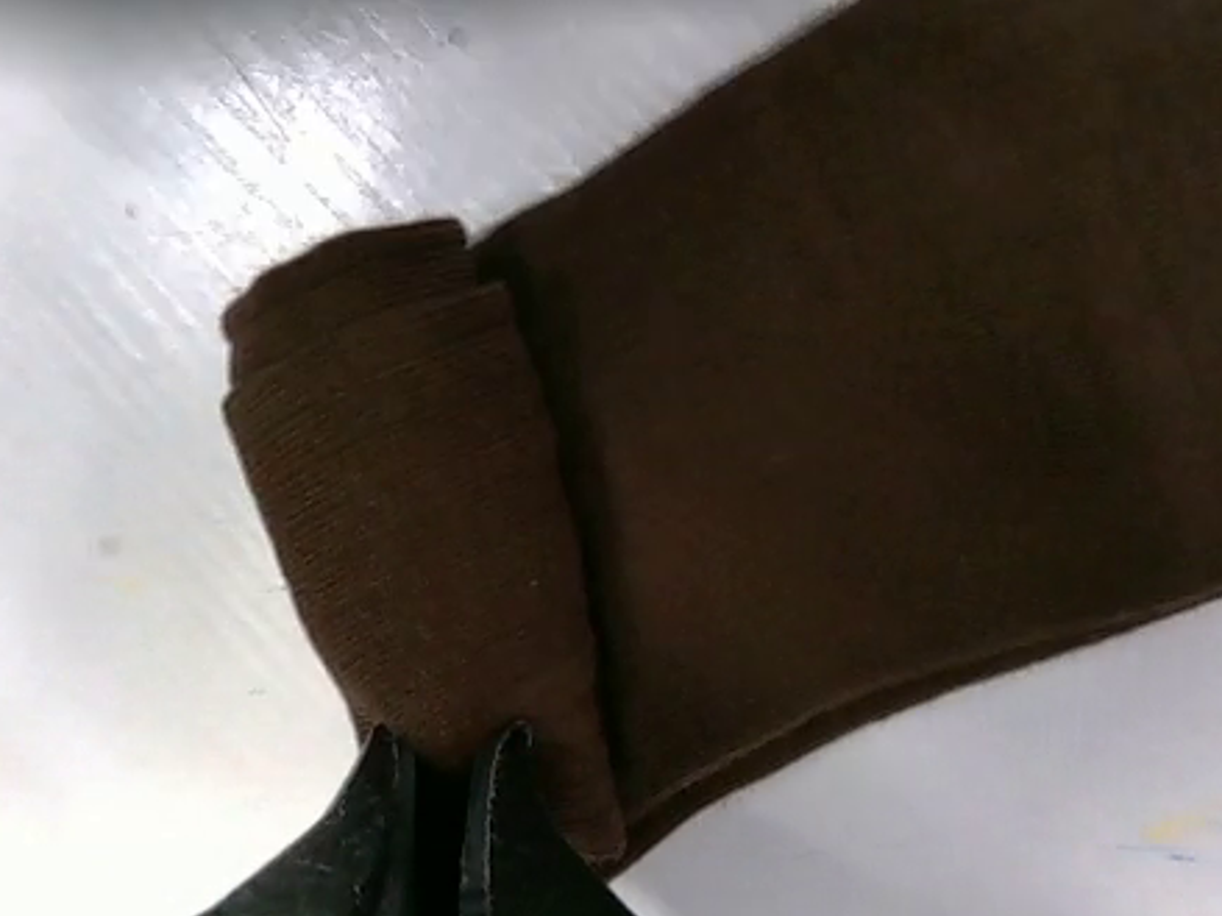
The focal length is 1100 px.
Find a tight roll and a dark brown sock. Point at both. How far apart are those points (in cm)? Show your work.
Tight roll: pixel (402, 552), depth ~ 12.9 cm
Dark brown sock: pixel (917, 374), depth ~ 12.4 cm
Difference across the image ~ 6.2 cm
Depth difference = 12.9 - 12.4 = 0.5 cm
Total distance = sqrt(difference across the image**2 + depth difference**2) = sqrt(6.2**2 + 0.5**2) = 6.2 cm
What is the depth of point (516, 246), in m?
0.137
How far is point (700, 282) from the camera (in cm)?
13.0
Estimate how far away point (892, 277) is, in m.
0.122
